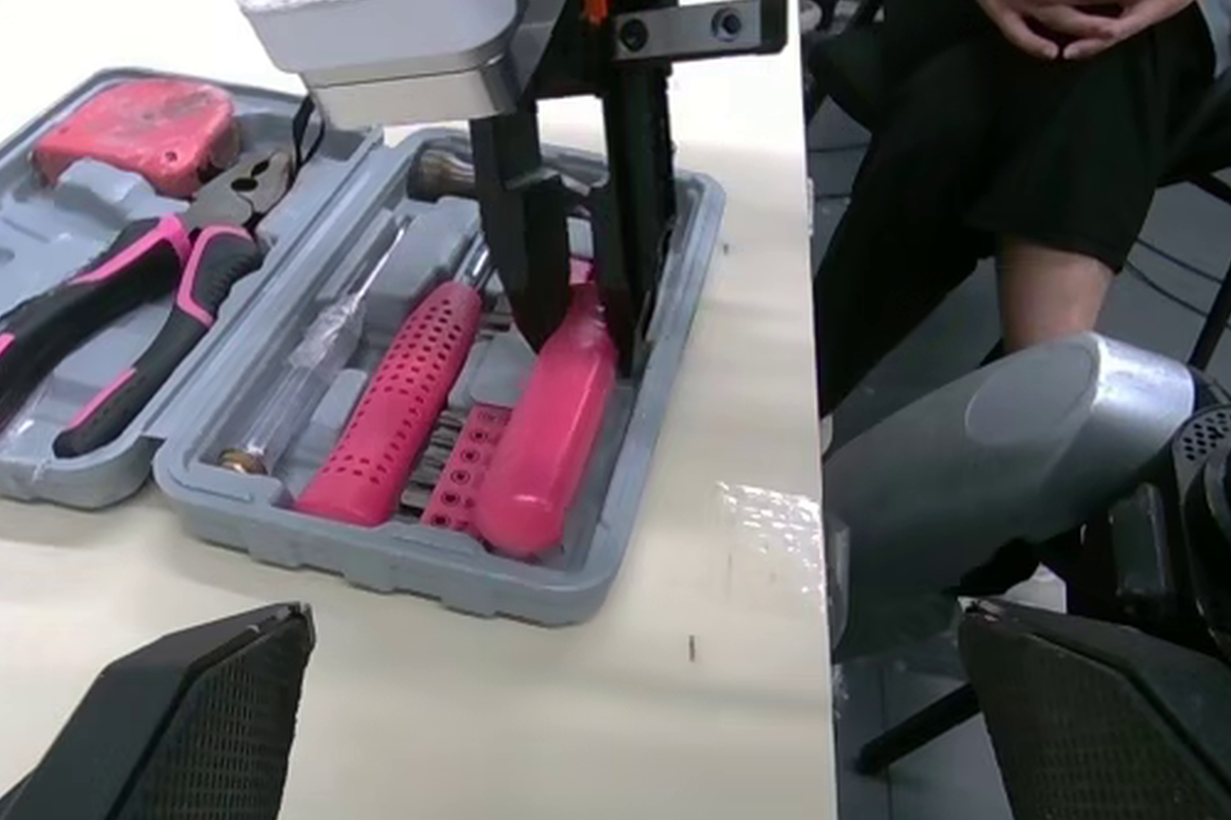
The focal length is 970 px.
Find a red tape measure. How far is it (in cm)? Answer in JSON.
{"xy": [141, 134], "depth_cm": 34.3}
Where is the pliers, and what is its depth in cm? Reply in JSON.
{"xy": [67, 316], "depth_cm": 27.9}
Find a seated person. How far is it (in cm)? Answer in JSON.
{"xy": [1059, 102], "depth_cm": 83.4}
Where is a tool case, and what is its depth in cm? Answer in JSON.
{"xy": [392, 570], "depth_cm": 22.9}
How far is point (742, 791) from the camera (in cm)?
21.2
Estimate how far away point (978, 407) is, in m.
0.389
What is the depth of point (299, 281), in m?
0.295
